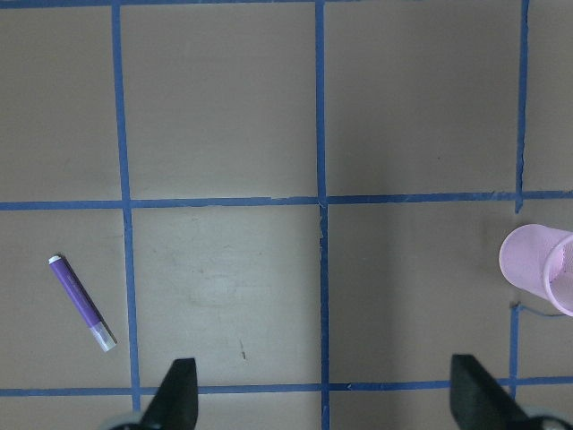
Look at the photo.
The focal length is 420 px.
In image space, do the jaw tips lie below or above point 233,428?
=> above
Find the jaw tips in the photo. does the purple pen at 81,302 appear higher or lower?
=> higher
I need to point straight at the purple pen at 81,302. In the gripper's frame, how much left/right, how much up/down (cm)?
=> left by 27.0 cm / down by 8.8 cm
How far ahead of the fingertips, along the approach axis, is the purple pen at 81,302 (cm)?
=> roughly 34.2 cm
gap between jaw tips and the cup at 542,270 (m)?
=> roughly 0.358 m
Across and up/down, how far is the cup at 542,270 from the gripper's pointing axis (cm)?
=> right by 24.3 cm / down by 2.6 cm
